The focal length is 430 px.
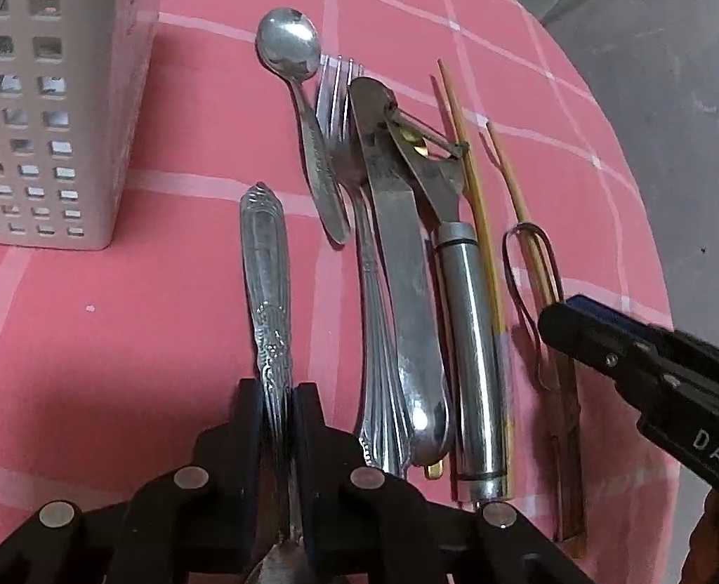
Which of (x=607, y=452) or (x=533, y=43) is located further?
(x=533, y=43)

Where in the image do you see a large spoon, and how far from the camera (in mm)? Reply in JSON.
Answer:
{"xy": [271, 281], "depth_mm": 129}

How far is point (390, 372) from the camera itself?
0.135 metres

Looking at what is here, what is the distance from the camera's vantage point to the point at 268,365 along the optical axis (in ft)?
0.397

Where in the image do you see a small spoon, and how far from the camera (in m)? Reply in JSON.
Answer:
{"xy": [288, 39], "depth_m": 0.178}

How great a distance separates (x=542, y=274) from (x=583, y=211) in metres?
0.085

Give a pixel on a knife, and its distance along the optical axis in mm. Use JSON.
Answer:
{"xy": [397, 232], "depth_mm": 158}

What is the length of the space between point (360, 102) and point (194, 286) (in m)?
0.109

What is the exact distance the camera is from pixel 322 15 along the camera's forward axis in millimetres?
220

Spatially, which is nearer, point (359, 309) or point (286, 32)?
point (359, 309)

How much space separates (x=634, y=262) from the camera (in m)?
0.261

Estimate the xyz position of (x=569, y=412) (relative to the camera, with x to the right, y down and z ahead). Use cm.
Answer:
(9.9, 5.4, 17.6)

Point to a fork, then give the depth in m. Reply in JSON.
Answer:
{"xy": [338, 113], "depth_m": 0.174}

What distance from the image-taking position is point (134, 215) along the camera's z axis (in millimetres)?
123

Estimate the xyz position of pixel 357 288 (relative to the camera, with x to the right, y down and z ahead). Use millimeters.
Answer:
(-1, -1, 150)

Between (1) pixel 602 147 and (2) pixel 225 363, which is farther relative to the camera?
(1) pixel 602 147

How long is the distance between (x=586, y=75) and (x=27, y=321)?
0.922 metres

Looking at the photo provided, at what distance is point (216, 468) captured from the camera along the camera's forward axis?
77mm

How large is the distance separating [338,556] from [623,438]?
210 mm

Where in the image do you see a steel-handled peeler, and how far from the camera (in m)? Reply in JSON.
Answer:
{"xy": [467, 323], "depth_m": 0.150}

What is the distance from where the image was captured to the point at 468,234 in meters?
0.162

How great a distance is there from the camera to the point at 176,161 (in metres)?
0.138
